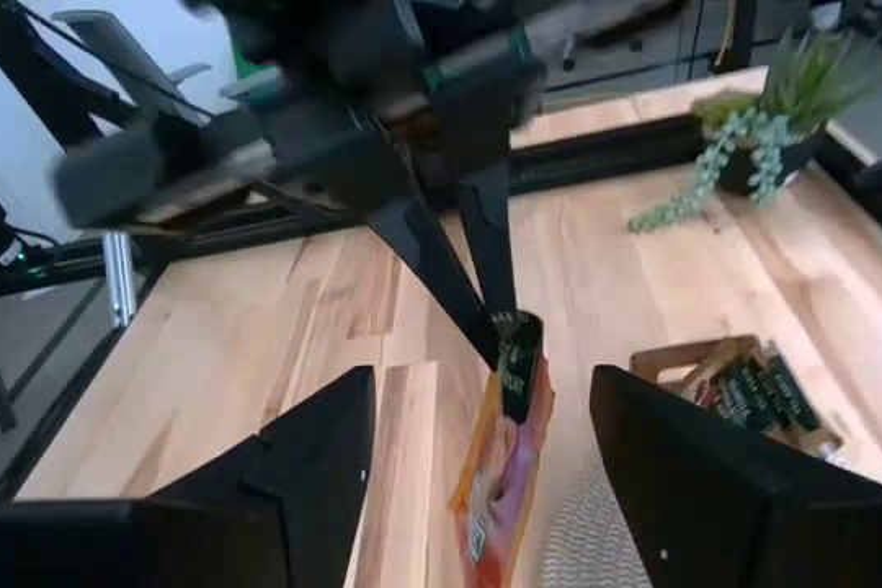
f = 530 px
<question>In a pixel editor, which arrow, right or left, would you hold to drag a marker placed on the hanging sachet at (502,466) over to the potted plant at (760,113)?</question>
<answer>Right</answer>
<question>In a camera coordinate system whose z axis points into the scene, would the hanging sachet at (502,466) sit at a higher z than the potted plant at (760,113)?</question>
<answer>No</answer>
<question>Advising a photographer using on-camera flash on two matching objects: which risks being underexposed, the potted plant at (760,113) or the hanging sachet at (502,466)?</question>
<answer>The potted plant</answer>
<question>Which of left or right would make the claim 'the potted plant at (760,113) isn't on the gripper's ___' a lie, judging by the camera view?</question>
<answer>Right</answer>
